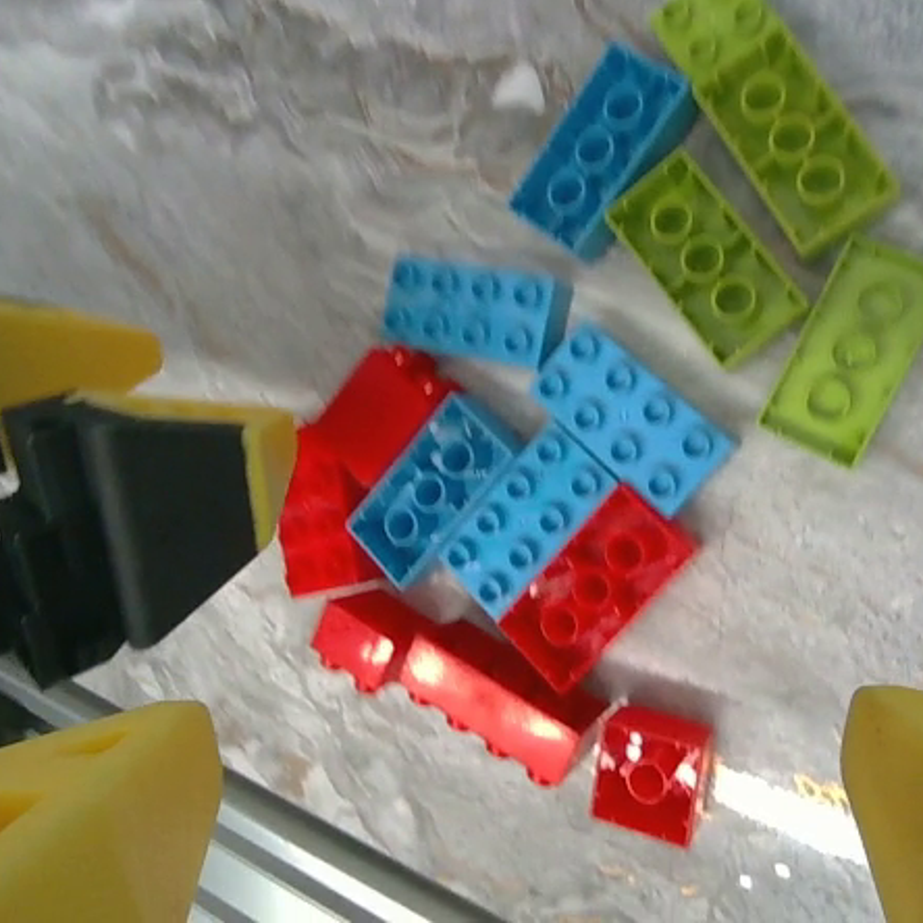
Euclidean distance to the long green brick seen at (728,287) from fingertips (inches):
7.3
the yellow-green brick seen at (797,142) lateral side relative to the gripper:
right
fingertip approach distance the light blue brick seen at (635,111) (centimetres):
21.2
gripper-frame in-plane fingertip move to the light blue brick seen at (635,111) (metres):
right by 0.037; up by 0.052
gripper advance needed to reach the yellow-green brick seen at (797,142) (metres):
0.186
